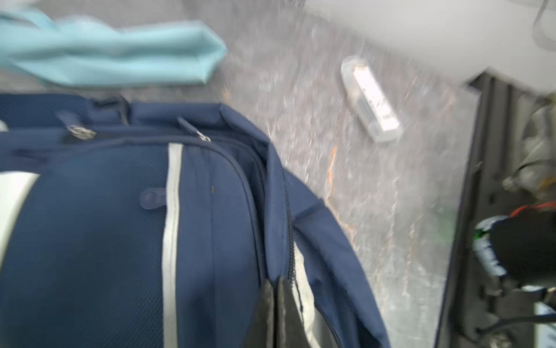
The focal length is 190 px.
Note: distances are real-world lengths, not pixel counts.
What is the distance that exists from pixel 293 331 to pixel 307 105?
0.268 meters

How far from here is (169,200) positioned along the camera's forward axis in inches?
6.32

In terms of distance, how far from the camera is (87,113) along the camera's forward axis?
206 millimetres

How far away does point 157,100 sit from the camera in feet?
0.875

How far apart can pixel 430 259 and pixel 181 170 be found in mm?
279

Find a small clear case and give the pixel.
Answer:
(370, 99)

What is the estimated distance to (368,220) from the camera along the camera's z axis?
22.9 centimetres

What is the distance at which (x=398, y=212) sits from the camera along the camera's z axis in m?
0.237

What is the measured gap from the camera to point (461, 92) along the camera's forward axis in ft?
1.074

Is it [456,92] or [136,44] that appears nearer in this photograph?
[136,44]

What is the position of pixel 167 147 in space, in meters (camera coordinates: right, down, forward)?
(-0.104, -0.026, 0.186)

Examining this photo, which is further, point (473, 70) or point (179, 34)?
point (473, 70)

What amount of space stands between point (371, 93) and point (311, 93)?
8.6 centimetres

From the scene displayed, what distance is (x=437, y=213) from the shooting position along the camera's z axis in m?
0.241

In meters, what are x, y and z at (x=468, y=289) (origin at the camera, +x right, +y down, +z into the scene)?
(0.199, 0.108, 0.200)

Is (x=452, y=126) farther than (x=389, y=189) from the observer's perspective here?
Yes

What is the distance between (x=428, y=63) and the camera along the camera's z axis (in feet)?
1.267
